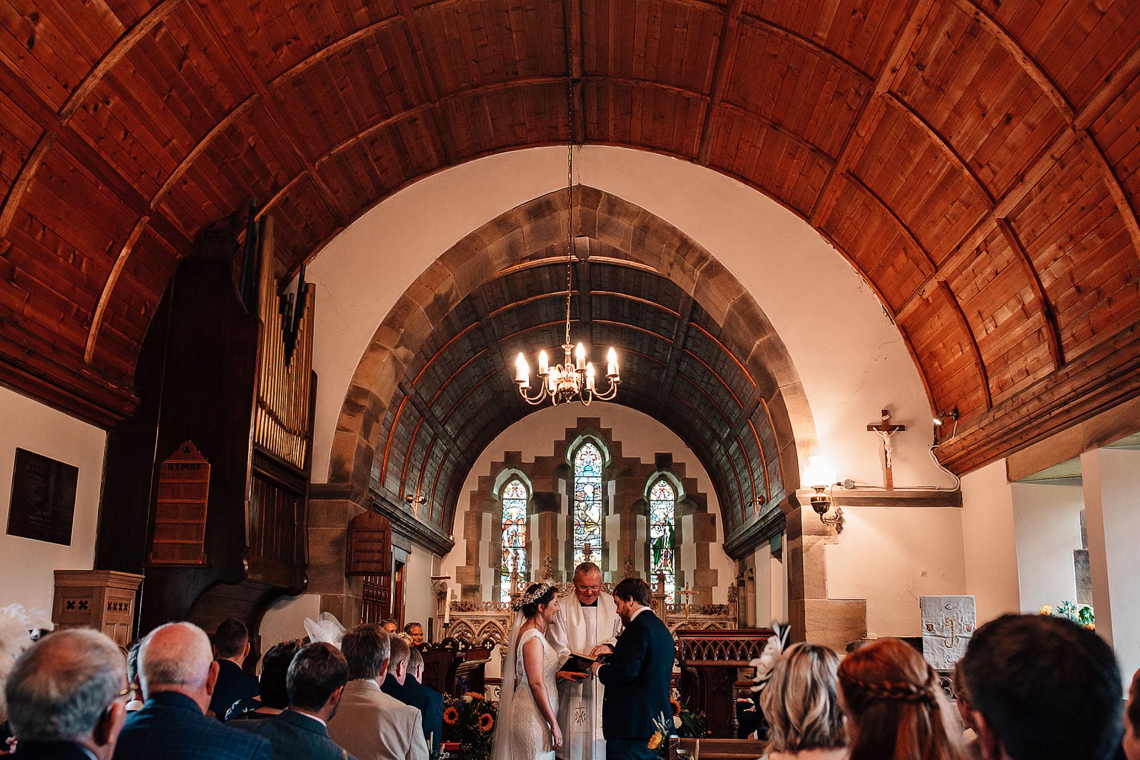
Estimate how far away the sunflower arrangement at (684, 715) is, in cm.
640.2
